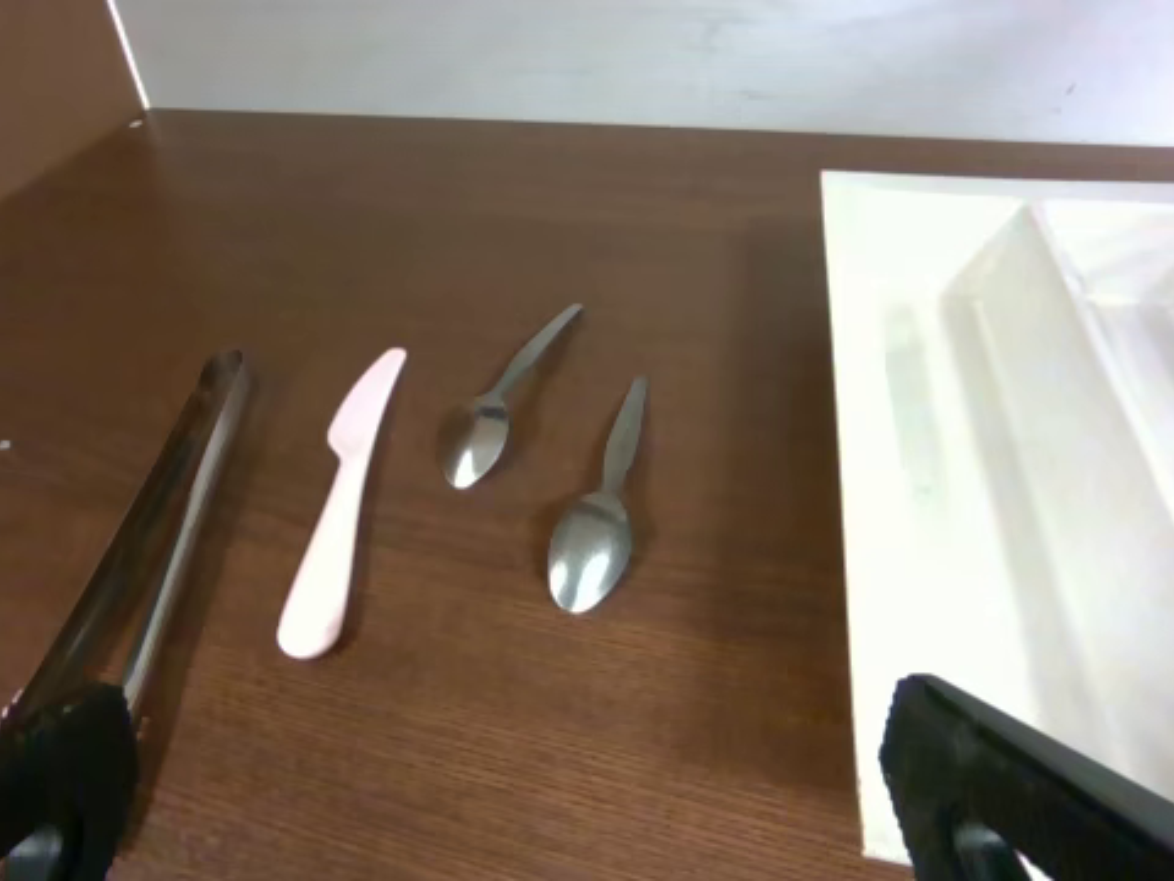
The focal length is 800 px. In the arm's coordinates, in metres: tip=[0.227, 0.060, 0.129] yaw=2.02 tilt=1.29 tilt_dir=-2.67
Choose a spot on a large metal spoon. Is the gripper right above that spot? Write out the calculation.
Large metal spoon: at (593, 539)
Where the gripper would land: below the picture
Error right in the picture: about 0.019 m
Error up in the picture: about 0.133 m
Picture right, in the arm's axes = (cos(yaw), sin(yaw)) = (cos(2.02), sin(2.02)) = (-0.434, 0.901)
Picture up, in the arm's axes = (-sin(yaw), cos(yaw)) = (-0.901, -0.434)
Move = error right * picture right + error up * picture up = 0.019 * (-0.434, 0.901) + 0.133 * (-0.901, -0.434) = (-0.128, -0.041) m
Target = tip + move = (0.227, 0.060) + (-0.128, -0.041) = (0.099, 0.019) m
Length of the move = sqrt((-0.128)^2 + (-0.041)^2) = 0.134 m
Lined up (within 0.02 m)? 0.134 >= 0.02, so no
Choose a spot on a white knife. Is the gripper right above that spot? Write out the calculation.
White knife: at (321, 588)
Where the gripper would land: below the picture
Error right in the picture: about -0.077 m
Error up in the picture: about 0.124 m
Picture right, in the arm's axes = (cos(yaw), sin(yaw)) = (cos(2.02), sin(2.02)) = (-0.434, 0.901)
Picture up, in the arm's axes = (-sin(yaw), cos(yaw)) = (-0.901, -0.434)
Move = error right * picture right + error up * picture up = -0.077 * (-0.434, 0.901) + 0.124 * (-0.901, -0.434) = (-0.078, -0.123) m
Target = tip + move = (0.227, 0.060) + (-0.078, -0.123) = (0.149, -0.063) m
Length of the move = sqrt((-0.078)^2 + (-0.123)^2) = 0.146 m
Lined up (within 0.02 m)? 0.146 >= 0.02, so no
